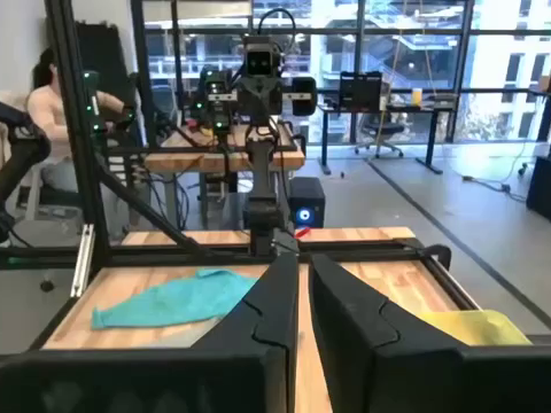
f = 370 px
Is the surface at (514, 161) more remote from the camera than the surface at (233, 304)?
yes
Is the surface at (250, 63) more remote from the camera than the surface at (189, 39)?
no
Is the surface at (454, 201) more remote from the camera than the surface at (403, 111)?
no
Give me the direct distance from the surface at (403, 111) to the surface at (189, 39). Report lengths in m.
roughly 2.47 metres
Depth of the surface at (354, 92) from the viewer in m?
roughly 4.00 metres
